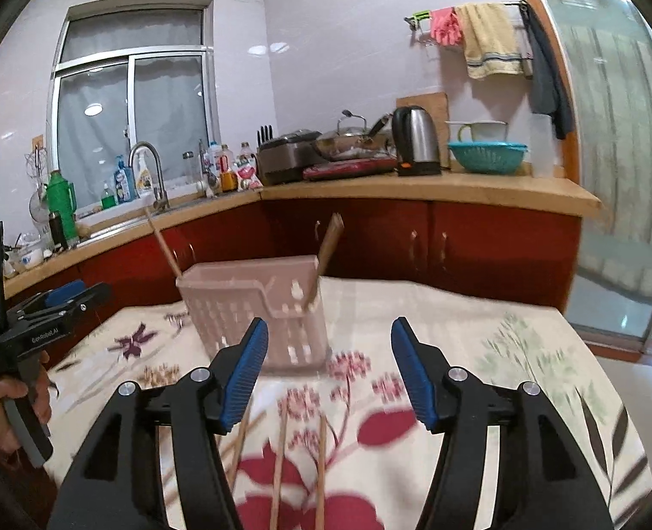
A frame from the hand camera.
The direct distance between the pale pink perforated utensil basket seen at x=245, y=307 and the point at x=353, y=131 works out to 84.0 centimeters.
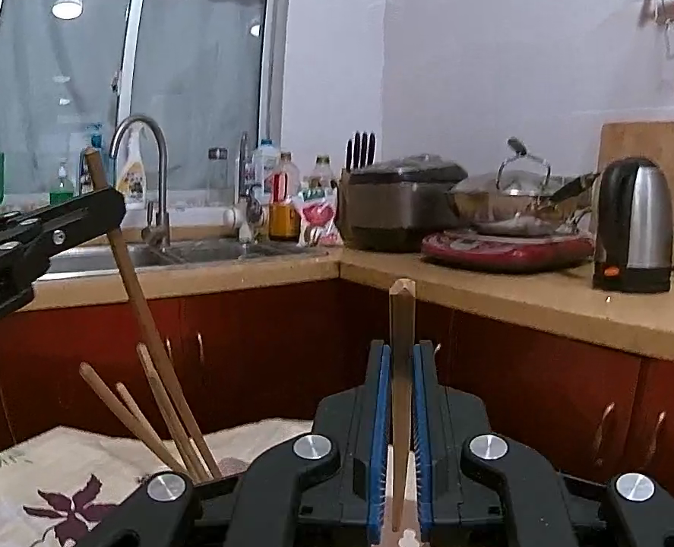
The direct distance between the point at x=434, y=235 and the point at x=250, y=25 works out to 119.9 centimeters.
